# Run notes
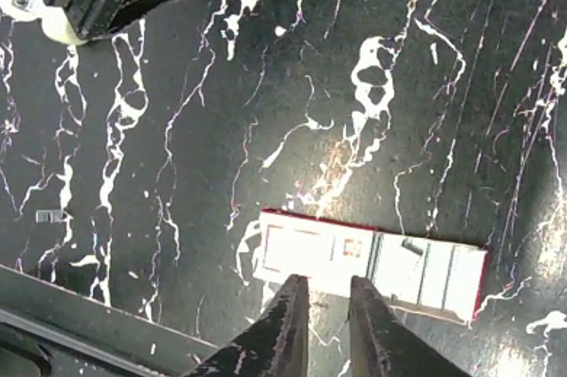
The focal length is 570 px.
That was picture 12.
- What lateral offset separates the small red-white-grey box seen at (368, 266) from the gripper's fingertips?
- right 2 centimeters
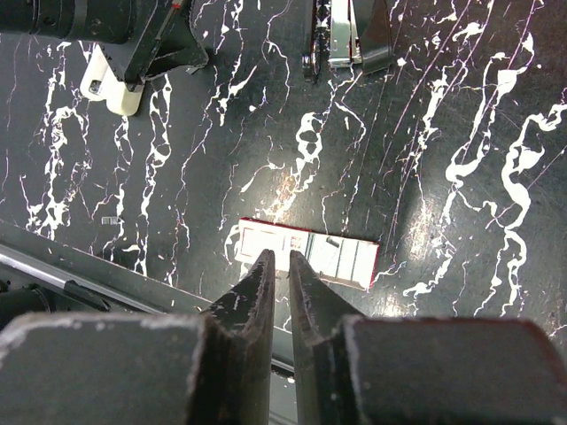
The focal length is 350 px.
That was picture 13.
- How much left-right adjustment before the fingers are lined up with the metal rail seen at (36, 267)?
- left 31 centimeters
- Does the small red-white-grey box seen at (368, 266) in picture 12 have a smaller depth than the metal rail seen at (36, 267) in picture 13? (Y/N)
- Y
